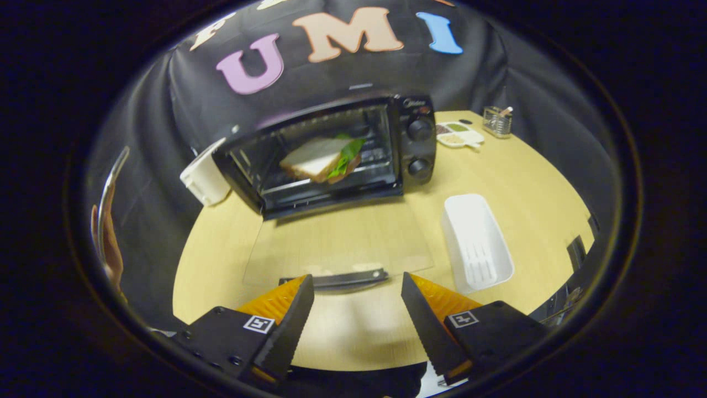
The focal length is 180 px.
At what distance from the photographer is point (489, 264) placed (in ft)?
0.590

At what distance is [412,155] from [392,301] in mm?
229

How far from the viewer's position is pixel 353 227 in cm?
28.6

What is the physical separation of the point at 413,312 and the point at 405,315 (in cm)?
9.6

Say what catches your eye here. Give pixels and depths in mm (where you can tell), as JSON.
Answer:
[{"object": "glass door", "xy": [337, 251]}, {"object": "toaster oven", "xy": [331, 152], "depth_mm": 273}, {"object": "white plastic bin", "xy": [476, 242], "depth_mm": 208}]

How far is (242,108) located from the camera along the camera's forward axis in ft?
1.746

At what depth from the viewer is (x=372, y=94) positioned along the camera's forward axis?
199 mm

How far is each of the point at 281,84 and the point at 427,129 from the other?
635 mm

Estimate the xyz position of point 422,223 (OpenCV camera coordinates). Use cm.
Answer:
(10.0, 3.0, 26.5)

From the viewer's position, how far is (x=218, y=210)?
0.425 metres

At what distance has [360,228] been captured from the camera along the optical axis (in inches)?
11.10

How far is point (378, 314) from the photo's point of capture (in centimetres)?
17.7

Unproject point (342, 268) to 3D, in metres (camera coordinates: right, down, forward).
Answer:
(-0.021, 0.098, 0.237)

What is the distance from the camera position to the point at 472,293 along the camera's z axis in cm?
16.6

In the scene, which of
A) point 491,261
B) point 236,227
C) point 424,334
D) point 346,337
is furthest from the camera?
point 236,227

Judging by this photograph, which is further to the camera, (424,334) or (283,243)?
(283,243)

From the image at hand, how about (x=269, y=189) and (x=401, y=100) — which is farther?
(x=269, y=189)

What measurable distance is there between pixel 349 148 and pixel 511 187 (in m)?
0.346
